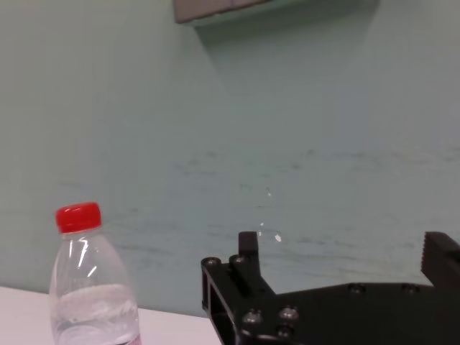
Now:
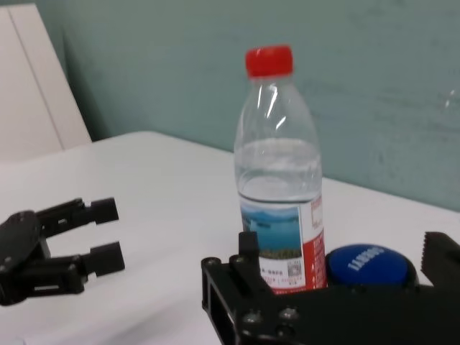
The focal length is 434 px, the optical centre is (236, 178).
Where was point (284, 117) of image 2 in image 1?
[94, 266]
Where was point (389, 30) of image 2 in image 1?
[207, 176]
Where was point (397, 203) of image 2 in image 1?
hidden
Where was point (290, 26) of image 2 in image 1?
[126, 175]
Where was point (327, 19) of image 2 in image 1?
[157, 168]
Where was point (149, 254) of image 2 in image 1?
out of view
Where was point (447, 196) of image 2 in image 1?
hidden
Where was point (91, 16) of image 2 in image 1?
out of view
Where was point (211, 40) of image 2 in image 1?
[53, 188]
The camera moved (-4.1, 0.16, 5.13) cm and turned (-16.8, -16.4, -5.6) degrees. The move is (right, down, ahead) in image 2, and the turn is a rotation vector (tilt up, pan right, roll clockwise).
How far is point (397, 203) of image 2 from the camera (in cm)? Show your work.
Same point in image 1: hidden, so can't triangulate
Depth by eye ≈ 56.6 cm
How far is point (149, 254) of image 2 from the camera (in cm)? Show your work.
Same point in image 1: out of view, so can't triangulate
Depth by eye ≈ 50.3 cm
